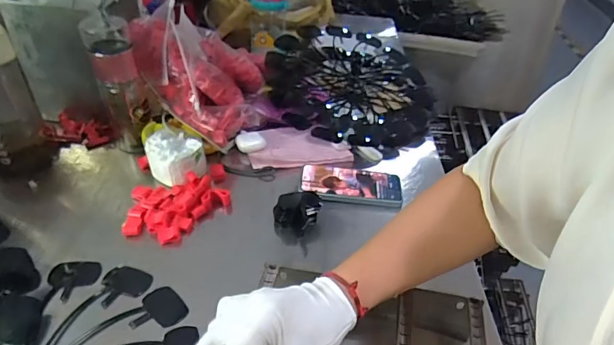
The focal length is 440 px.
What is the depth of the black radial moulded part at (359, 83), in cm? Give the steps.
Edge pixels: (264, 62), (433, 112)
True size across the view ≈ 35.6 cm
Size in pixels = √((433 − 264)² + (112 − 62)²) = 176 px
Depth = focal length × true size ÷ size in pixels = 440 × 35.6 ÷ 176 = 89.0 cm
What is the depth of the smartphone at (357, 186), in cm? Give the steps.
Edge pixels: (301, 180), (401, 191)
True size across the view ≈ 16.1 cm
Size in pixels = √((401 − 301)² + (191 − 180)²) = 101 px
Depth = focal length × true size ÷ size in pixels = 440 × 16.1 ÷ 101 = 70.1 cm
